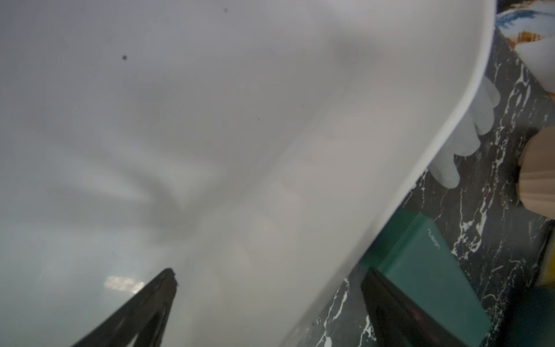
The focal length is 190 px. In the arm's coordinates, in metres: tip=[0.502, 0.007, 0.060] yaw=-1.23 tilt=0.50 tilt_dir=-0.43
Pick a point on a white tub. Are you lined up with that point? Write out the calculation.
White tub: at (228, 157)
Going straight down, the gripper lands at: (271, 278)
Gap right in the image: about -0.013 m
Gap up in the image: about 0.054 m
Image right, in the arm's axes = (cos(yaw), sin(yaw)) = (cos(-1.23), sin(-1.23)) = (0.334, -0.942)
Image up, in the arm's axes = (-sin(yaw), cos(yaw)) = (0.942, 0.334)
Move = gap right * image right + gap up * image up = -0.013 * (0.334, -0.942) + 0.054 * (0.942, 0.334) = (0.047, 0.030) m
Goal = tip + move = (0.502, 0.007) + (0.047, 0.030) = (0.549, 0.037) m
Length of the move = sqrt(0.047^2 + 0.030^2) = 0.056 m
Lined up (within 0.02 m)? 0.056 >= 0.02, so no
